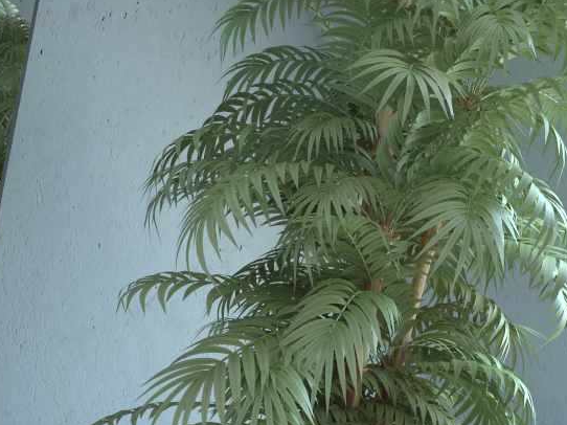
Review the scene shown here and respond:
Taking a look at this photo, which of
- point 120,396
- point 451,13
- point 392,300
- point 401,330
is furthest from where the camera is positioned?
point 120,396

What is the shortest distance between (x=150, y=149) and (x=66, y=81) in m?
0.30

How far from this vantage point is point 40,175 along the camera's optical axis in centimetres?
243

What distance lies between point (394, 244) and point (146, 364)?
3.07ft

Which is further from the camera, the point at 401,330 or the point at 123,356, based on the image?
the point at 123,356

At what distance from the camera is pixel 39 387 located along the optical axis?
245 cm

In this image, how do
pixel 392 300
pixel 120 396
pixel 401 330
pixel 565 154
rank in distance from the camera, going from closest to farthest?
pixel 392 300 < pixel 401 330 < pixel 565 154 < pixel 120 396

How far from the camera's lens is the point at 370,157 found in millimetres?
1712

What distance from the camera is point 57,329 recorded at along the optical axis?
247cm

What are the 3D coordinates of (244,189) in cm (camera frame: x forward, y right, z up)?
(135, -6, 3)

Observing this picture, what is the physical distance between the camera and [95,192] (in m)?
2.52

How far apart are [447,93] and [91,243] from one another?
4.71ft

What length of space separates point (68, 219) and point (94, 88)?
0.36 m

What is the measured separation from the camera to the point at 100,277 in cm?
254

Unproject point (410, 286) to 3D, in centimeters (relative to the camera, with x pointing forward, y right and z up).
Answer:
(167, 23, -13)

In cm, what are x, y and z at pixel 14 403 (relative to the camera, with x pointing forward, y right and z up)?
(241, -71, -50)

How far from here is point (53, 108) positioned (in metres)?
2.45

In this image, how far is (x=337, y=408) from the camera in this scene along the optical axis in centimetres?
162

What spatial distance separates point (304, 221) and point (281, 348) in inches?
7.8

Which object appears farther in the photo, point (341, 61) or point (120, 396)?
point (120, 396)

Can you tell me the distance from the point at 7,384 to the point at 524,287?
1.47 meters

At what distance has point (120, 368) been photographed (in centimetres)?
258

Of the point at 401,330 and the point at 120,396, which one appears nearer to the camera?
the point at 401,330
